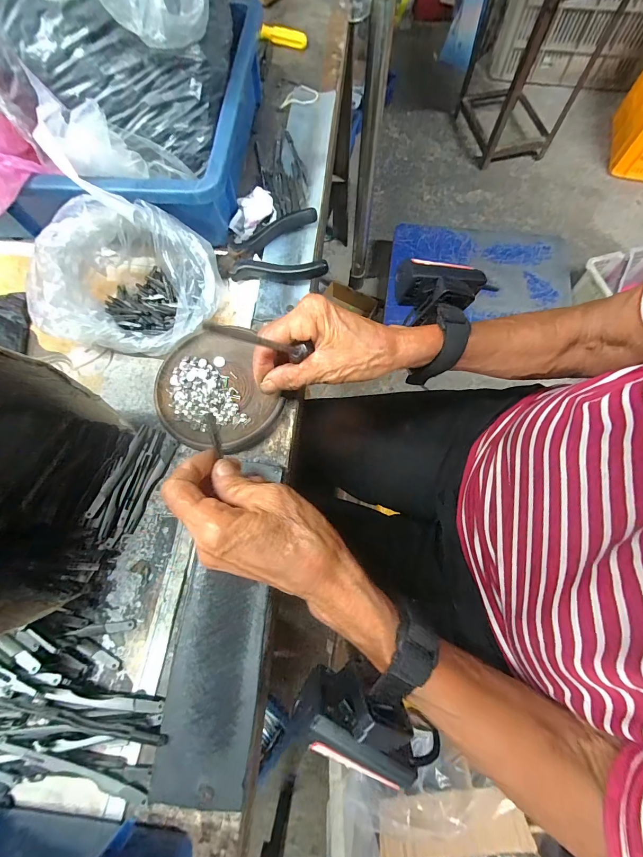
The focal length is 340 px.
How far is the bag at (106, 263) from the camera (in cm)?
29.5
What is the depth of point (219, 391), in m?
0.292
